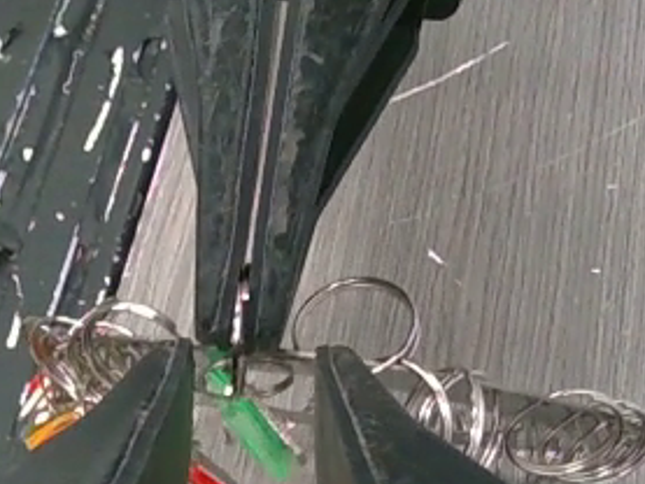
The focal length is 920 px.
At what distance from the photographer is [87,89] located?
0.379m

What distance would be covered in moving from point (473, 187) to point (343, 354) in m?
0.224

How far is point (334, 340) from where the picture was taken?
333mm

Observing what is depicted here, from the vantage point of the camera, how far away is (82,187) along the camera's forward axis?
0.363 m

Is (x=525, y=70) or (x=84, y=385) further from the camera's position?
(x=525, y=70)

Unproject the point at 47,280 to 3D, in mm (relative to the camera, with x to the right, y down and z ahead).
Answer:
(-107, 15, 349)

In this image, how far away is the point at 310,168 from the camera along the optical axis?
14.1 centimetres

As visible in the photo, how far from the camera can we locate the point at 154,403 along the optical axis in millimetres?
113

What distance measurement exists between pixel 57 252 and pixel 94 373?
0.194 meters

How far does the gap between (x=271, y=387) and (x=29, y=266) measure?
211 mm

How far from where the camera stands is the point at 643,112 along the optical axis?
36.1 centimetres

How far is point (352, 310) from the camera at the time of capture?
13.28 inches

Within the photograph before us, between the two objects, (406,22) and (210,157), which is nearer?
(210,157)

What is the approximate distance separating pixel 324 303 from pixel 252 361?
0.607 feet

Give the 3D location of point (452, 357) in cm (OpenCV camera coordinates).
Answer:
(4.6, 4.1, 32.9)

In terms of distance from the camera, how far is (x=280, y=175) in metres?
0.140

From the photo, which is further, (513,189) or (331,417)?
(513,189)
